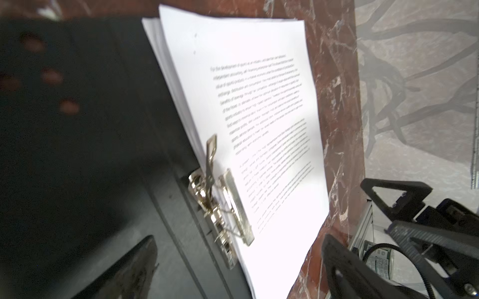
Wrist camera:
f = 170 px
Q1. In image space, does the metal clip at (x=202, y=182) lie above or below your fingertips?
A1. Above.

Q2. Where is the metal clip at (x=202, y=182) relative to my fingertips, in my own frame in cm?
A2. 2.9 cm to the left, then 0.0 cm up, then 5.5 cm forward.

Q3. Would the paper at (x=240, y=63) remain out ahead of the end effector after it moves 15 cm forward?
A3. No.

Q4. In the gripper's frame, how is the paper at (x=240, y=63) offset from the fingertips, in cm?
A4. 0.4 cm to the right, then 8.4 cm up, then 11.9 cm forward.

